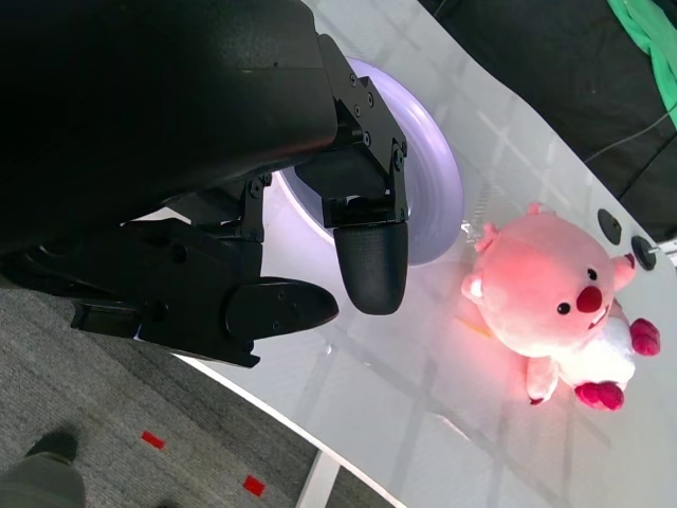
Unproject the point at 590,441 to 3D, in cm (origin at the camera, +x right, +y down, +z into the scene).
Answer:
(25.3, 19.3, 42.6)

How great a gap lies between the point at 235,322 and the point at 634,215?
1.051 m

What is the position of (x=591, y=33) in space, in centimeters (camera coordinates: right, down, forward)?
(43.4, -38.7, 72.8)

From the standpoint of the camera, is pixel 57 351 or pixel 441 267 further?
pixel 57 351

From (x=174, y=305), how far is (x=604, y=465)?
498mm

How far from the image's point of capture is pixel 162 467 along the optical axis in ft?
2.591

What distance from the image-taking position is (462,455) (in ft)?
1.074

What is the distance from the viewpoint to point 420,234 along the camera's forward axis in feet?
1.194

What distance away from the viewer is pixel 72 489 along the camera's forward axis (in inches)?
13.30

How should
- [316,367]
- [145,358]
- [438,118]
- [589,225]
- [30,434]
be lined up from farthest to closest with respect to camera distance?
1. [145,358]
2. [30,434]
3. [589,225]
4. [438,118]
5. [316,367]

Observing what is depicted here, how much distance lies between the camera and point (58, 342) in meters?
0.762

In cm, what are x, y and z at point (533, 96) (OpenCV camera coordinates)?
(38.9, -32.4, 85.6)

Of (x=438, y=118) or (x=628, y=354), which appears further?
(x=438, y=118)

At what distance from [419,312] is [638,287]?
45.7cm

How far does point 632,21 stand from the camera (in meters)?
0.700

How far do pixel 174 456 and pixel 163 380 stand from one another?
146 millimetres

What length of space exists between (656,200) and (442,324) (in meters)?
0.780

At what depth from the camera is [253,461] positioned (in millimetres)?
884

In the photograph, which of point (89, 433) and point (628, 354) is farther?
point (89, 433)

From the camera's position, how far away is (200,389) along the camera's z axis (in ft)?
2.860

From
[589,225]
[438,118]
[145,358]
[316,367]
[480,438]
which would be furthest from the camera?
[145,358]

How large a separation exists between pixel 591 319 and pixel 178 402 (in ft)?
2.556

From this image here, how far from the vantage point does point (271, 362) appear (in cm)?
26.3
